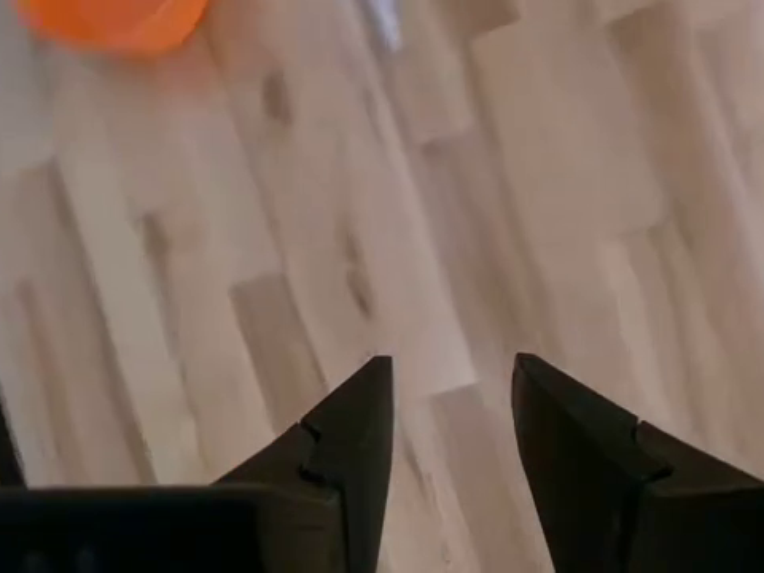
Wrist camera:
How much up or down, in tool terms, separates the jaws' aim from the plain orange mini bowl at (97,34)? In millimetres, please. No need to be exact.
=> Up 89 millimetres.
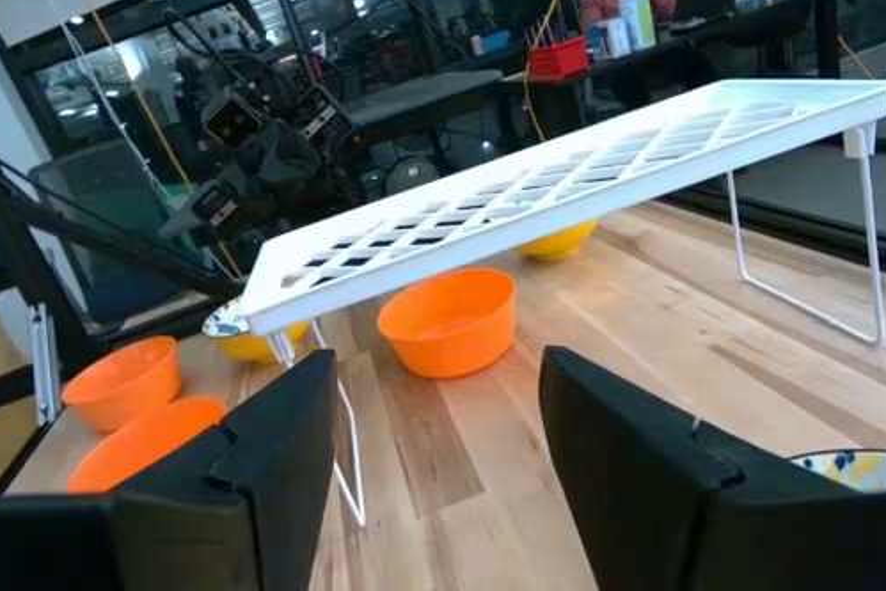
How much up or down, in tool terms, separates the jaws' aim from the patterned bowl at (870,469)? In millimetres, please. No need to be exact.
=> Down 89 millimetres.
